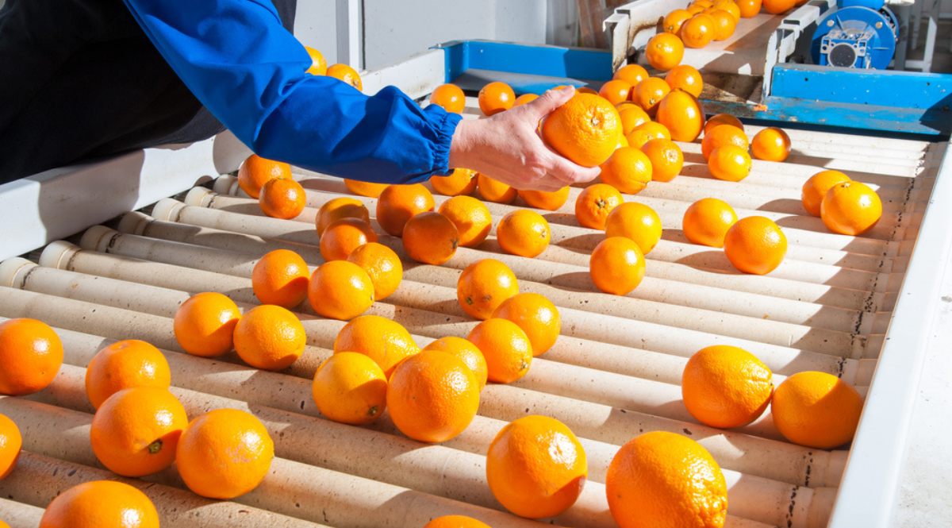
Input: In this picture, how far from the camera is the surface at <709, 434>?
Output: It's about 83.6 cm away.
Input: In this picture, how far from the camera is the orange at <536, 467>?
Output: It's about 72.7 cm away.
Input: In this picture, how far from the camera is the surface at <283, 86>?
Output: It's about 96.1 cm away.
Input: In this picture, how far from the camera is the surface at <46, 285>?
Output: It's about 106.7 cm away.
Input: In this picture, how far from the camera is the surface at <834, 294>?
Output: It's about 105.0 cm away.
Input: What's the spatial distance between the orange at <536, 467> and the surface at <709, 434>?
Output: Close to 19.3 cm.
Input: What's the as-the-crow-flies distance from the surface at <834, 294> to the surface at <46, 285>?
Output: roughly 87.9 cm
